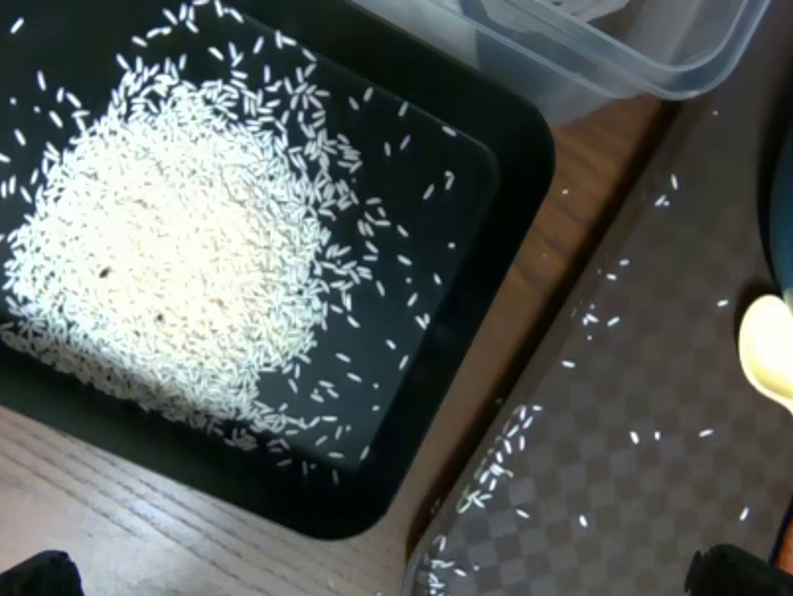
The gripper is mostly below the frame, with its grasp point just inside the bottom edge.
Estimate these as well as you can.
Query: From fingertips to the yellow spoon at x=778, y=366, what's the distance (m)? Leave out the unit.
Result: 0.271
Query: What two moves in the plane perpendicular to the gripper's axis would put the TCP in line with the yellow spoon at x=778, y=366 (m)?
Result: 0.183 right and 0.061 down
